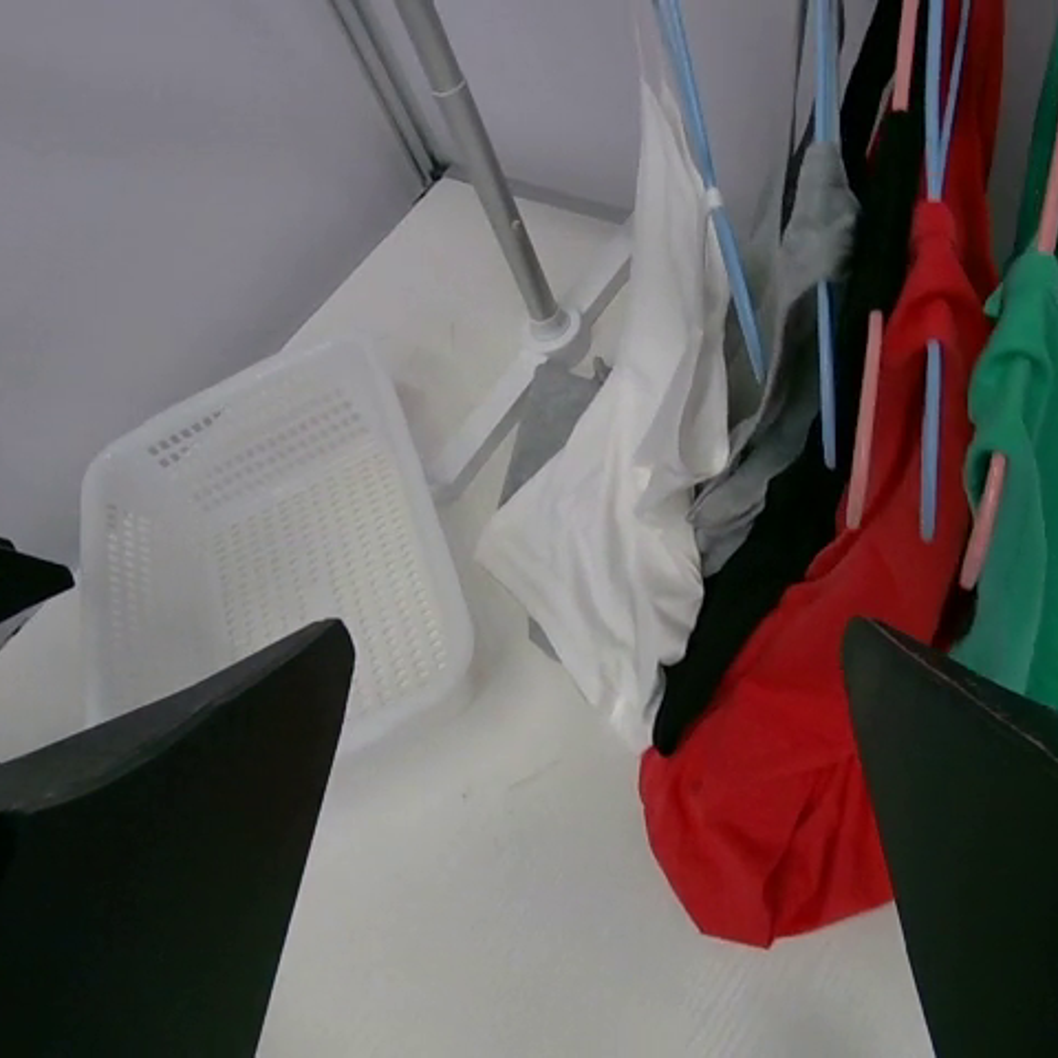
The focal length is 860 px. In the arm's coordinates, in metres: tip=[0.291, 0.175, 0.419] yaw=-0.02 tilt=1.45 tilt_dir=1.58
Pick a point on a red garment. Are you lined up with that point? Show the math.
Red garment: at (761, 827)
Where the gripper would land if lowered straight down: (782, 946)
Gap right in the image: about -0.002 m
Gap up in the image: about 0.056 m
Image right, in the arm's axes = (cos(yaw), sin(yaw)) = (cos(-0.02), sin(-0.02)) = (1.000, -0.020)
Image up, in the arm's axes = (-sin(yaw), cos(yaw)) = (0.020, 1.000)
Move = gap right * image right + gap up * image up = -0.002 * (1.000, -0.020) + 0.056 * (0.020, 1.000) = (-0.001, 0.056) m
New position = tip + move = (0.291, 0.175) + (-0.001, 0.056) = (0.290, 0.231) m
Distance to move = sqrt((-0.001)^2 + 0.056^2) = 0.056 m
Lined up (within 0.02 m)? 0.056 >= 0.02, so no
